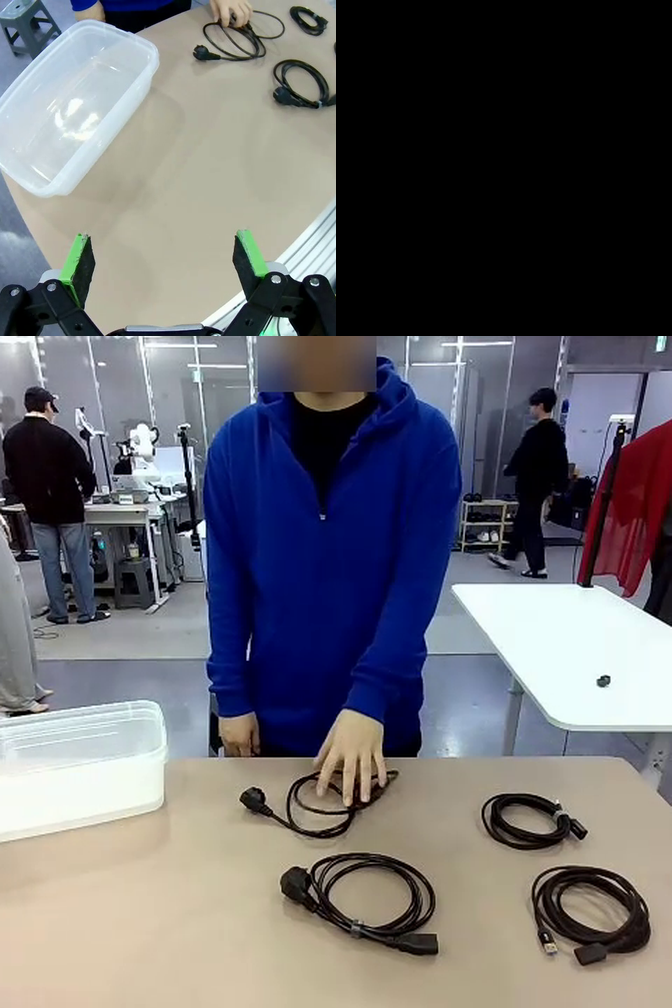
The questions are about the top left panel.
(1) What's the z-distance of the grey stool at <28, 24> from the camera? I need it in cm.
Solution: About 133.2 centimeters.
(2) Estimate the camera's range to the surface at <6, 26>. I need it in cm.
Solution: Estimated at 131.7 centimeters.
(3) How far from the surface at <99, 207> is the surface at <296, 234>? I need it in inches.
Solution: Estimated: 15.2 inches.
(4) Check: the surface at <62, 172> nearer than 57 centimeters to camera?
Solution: Yes
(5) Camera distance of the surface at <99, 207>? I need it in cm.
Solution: The surface at <99, 207> sits about 45.5 centimeters away.
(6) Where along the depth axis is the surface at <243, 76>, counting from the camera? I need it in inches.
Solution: Roughly 21.7 inches.
